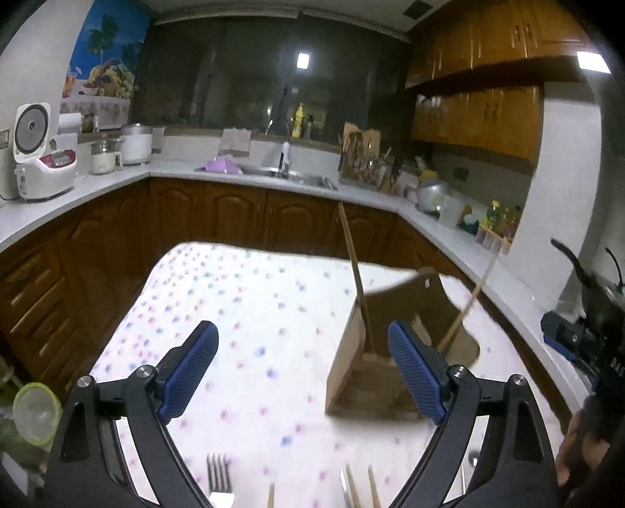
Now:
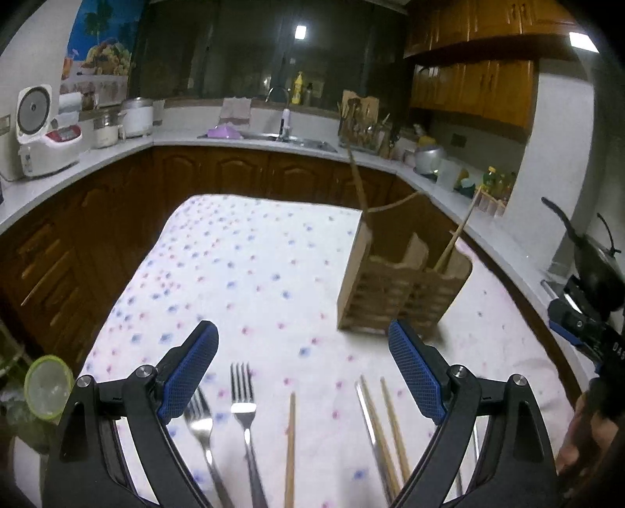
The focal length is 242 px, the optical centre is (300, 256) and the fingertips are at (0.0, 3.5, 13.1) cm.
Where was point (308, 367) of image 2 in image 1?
[289, 458]
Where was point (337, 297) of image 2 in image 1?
[327, 376]
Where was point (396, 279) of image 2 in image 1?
[392, 373]
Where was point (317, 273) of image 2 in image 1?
[307, 345]
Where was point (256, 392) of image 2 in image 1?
[234, 482]
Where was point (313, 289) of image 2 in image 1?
[301, 366]
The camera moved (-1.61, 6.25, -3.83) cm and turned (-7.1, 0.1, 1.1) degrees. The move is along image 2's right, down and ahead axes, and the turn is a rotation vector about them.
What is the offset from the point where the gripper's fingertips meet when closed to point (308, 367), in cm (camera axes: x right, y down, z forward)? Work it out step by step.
Same point in image 1: (289, 458)
Lens distortion: too large to triangulate
Depth ~ 25.1 cm
Right of the camera ~ 0.8 cm
Down from the camera ~ 12.5 cm
Offset = (right, down, depth) - fingertips = (0.8, 12.5, 25.1) - (0.0, 3.5, 13.1) = (0.8, 9.0, 12.0) cm
Would closing now pinch that exact spot? no
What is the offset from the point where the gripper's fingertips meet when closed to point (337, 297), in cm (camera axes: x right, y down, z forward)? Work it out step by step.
Same point in image 1: (327, 376)
Lens distortion: too large to triangulate
Depth ~ 35.9 cm
Right of the camera = (x - centre x) * depth / focal length = (337 - 300) * 35.9 / 242 = 5.5 cm
Down from the camera = (y - centre y) * depth / focal length = (297 - 256) * 35.9 / 242 = 6.1 cm
Offset = (right, down, depth) - fingertips = (5.5, 6.1, 35.9) - (0.0, 3.5, 13.1) = (5.5, 2.6, 22.8) cm
Would closing now pinch that exact spot? no
